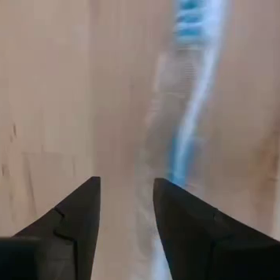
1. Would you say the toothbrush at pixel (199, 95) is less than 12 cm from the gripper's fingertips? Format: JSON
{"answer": true}
